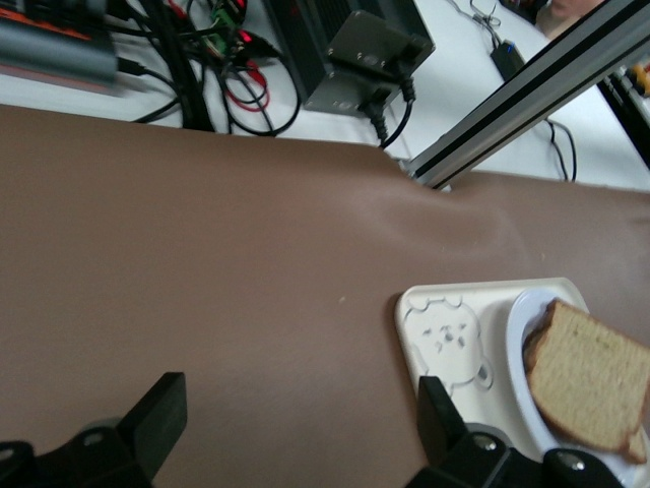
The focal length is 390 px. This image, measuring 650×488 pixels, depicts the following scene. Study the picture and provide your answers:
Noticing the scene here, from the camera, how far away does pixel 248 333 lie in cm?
29.1

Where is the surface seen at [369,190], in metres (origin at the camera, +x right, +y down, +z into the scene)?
(0.045, -0.064, 0.435)

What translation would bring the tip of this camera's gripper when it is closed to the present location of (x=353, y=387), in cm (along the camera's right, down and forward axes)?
(3.1, 5.1, 15.5)

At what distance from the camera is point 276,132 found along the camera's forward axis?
1.349ft

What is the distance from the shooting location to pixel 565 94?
35.8 centimetres

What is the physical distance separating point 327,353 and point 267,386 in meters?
0.06

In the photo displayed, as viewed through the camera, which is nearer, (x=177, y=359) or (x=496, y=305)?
(x=177, y=359)

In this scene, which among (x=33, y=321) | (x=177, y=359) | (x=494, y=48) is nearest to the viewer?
(x=33, y=321)

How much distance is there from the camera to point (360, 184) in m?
0.43

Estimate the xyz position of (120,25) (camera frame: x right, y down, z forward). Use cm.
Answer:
(-19.3, -20.6, 36.2)

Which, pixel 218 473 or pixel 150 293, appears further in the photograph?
pixel 150 293

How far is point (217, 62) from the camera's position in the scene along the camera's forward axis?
1.332 ft

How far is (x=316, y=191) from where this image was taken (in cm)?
39.2

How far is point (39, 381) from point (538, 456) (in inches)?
17.05

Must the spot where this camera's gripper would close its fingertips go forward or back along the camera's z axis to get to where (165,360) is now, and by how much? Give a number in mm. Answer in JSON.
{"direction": "forward", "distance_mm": 88}

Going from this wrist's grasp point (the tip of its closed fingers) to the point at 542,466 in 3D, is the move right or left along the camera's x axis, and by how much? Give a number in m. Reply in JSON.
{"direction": "right", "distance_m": 0.064}

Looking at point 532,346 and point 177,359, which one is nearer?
point 177,359

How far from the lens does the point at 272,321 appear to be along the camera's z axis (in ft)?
1.00

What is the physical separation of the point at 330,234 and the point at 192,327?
0.522 ft

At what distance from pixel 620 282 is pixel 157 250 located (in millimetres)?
793

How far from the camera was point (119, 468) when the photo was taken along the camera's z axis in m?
0.09

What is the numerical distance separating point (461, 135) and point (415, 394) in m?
0.28

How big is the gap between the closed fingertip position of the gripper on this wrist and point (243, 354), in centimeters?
12.9

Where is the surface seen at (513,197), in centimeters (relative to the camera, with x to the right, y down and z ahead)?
(29.5, -8.1, 62.5)

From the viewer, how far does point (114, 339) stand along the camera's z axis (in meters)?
0.24

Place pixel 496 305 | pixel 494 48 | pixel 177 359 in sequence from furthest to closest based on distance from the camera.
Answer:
pixel 494 48 → pixel 496 305 → pixel 177 359

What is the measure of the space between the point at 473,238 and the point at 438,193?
0.07 meters
